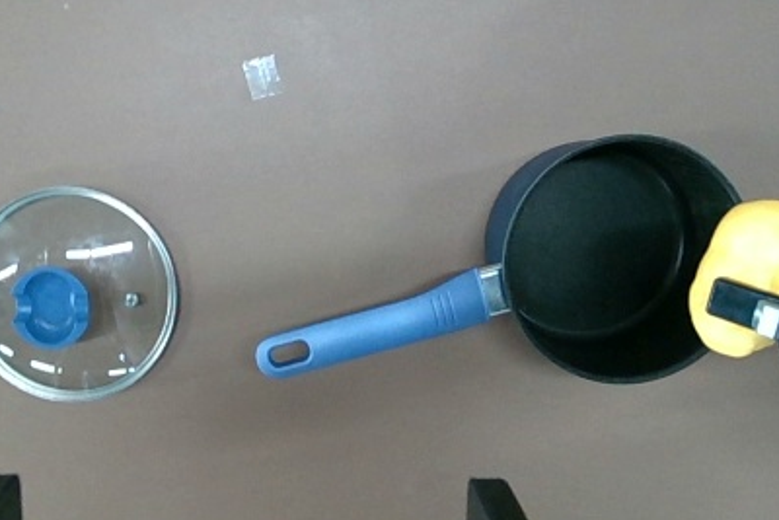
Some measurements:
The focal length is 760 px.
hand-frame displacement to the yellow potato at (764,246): right: 26.0 cm; up: 2.1 cm; forward: 23.8 cm
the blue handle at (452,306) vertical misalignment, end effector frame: down: 3.4 cm
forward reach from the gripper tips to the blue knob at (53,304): 38.4 cm
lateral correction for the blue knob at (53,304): left
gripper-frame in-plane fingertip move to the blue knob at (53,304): left: 16.8 cm; down: 4.3 cm
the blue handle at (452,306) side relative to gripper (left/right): right
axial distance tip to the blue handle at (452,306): 34.0 cm
